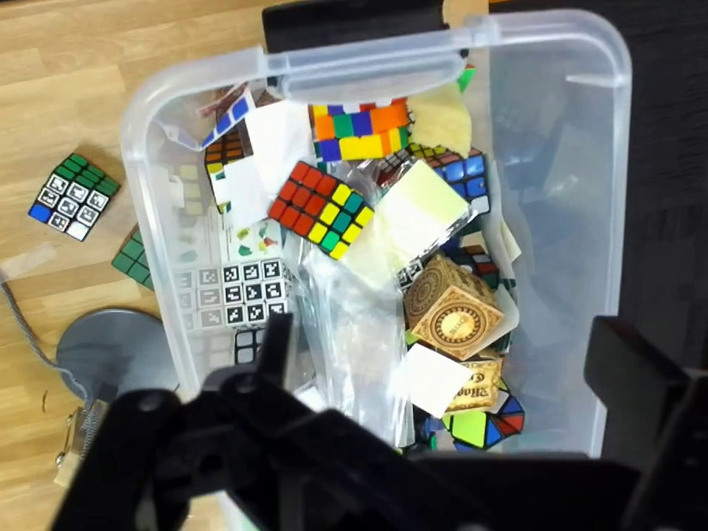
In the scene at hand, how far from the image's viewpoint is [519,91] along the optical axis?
421mm

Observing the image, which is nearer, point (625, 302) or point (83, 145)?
point (83, 145)

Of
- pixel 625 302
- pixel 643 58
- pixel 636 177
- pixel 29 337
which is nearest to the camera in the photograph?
pixel 29 337

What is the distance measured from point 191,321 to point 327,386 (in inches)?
6.36

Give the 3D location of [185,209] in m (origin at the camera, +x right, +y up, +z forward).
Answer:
(-0.139, 0.047, 0.445)

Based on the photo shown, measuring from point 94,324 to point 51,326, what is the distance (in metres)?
0.049

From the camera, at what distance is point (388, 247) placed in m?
0.478

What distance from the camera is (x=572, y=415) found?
43.7cm

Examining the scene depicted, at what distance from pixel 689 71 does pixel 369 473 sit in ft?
5.301

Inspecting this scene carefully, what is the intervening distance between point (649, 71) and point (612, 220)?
49.04 inches

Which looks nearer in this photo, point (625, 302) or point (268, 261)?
point (268, 261)

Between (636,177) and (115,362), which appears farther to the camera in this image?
(636,177)

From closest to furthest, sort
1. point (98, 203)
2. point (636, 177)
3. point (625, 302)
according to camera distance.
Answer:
1. point (98, 203)
2. point (636, 177)
3. point (625, 302)

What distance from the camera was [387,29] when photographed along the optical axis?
33.2 cm

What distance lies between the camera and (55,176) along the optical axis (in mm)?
488

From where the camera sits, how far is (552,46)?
0.312 m

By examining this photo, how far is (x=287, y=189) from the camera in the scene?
1.466 ft

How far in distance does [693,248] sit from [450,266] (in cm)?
142.7

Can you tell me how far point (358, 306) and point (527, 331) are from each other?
15.2cm

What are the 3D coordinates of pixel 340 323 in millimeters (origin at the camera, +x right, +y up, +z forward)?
(-12, -52, 480)

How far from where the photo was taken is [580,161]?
1.169 feet

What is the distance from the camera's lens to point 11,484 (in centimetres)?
68.4

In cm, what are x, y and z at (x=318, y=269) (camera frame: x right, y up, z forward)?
(-3.1, -0.4, 47.1)
